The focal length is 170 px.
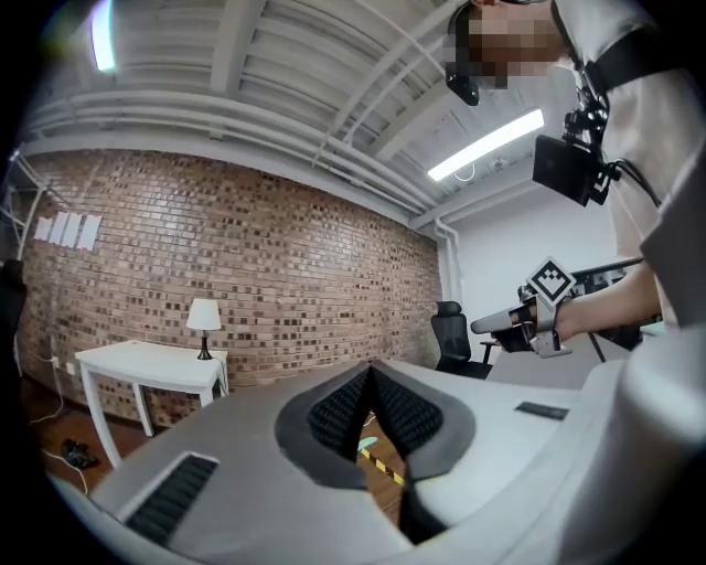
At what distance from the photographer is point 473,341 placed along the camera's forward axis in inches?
82.23

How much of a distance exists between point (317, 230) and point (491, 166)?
96.43 inches

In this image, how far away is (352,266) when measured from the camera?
1.727 meters

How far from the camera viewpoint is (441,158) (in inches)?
68.03

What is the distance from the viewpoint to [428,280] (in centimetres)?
251.3

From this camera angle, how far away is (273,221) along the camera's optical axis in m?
1.314

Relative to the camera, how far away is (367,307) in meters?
1.755

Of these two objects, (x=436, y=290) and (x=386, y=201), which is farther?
(x=436, y=290)

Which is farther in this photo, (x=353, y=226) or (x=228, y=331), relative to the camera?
(x=353, y=226)

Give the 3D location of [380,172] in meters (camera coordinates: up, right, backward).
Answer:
(1.192, 0.222, -1.703)

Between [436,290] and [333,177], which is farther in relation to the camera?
[436,290]

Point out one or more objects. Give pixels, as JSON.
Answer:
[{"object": "dustpan", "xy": [370, 444]}]

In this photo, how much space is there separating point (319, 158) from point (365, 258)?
1168 millimetres

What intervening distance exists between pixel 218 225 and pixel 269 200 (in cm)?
49.3

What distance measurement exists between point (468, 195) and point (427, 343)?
6.902 ft

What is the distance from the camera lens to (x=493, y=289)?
6.475 ft

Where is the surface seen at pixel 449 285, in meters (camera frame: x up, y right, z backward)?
(-0.132, 1.509, -2.625)

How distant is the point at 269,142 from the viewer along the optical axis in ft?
3.678
